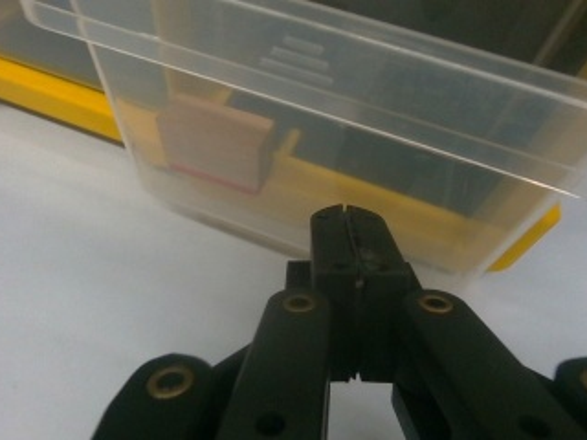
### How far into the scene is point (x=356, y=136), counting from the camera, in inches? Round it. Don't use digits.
four inches

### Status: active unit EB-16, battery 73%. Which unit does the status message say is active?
The active unit is EB-16.

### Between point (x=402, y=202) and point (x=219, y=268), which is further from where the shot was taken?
point (x=219, y=268)

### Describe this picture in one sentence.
A black gripper points toward a clear bin with a pinkish-tan block visible through its side, on a white surface with something yellow behind.

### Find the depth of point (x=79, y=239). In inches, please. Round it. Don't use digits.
six inches

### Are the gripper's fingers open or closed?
The gripper's fingers look closed.

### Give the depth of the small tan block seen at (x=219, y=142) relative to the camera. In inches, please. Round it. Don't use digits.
five inches

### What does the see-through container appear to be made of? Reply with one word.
Plastic

